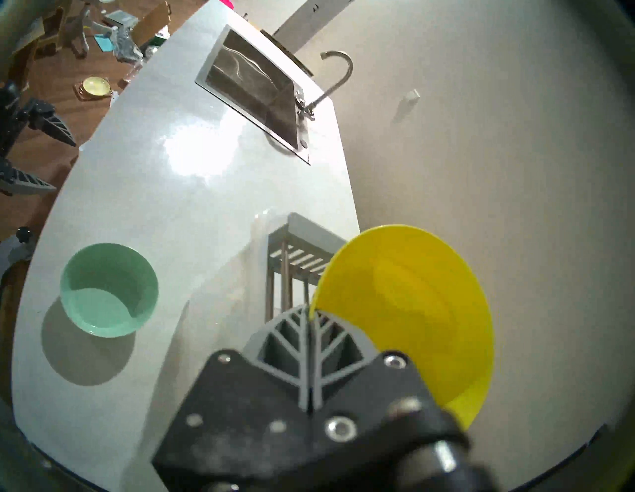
Tell me the depth offset from point [145, 403] to point [155, 61].
(A) 46.4 cm
(B) 21.7 cm
B

What's the depth to point [164, 59]?
(A) 50.9 cm
(B) 16.8 cm
(C) 29.3 cm
A

I'm checking: point [453, 101] further than 230 cm from the camera?
(A) No
(B) Yes
A

What's the range from the camera to point [144, 286]?
(A) 3.2 cm
(B) 14.5 cm
(C) 6.8 cm
(D) 31.1 cm
D

